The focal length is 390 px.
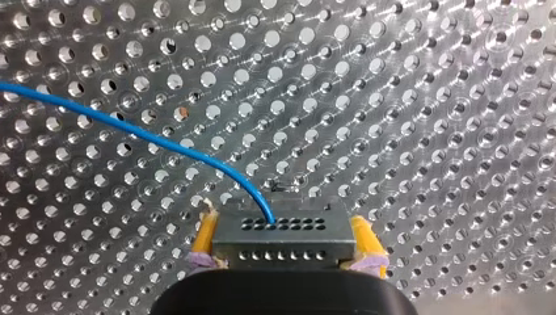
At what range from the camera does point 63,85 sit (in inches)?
9.38

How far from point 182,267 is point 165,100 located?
4.80 inches

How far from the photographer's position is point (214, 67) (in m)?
0.23

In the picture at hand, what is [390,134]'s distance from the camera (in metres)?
0.25

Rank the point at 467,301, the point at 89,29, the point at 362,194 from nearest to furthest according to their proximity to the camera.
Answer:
the point at 89,29, the point at 362,194, the point at 467,301

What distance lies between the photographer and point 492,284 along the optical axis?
292 mm

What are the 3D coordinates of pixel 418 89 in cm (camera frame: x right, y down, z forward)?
(8.4, -4.7, 23.8)

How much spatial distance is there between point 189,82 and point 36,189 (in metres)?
0.13

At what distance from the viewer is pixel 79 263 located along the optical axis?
0.29 m

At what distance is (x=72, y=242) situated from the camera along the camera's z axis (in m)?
0.28

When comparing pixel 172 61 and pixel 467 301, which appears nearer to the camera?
pixel 172 61

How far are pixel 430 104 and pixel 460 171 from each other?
5.1 cm

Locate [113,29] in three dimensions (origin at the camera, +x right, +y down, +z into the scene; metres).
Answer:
(-0.095, -0.079, 0.227)

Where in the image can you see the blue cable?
(131,131)

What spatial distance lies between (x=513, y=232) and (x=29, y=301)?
35.7 centimetres

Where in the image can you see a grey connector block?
[282,235]

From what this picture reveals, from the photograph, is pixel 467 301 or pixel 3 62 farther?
pixel 467 301

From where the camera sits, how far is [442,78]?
23.5 cm

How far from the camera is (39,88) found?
240mm
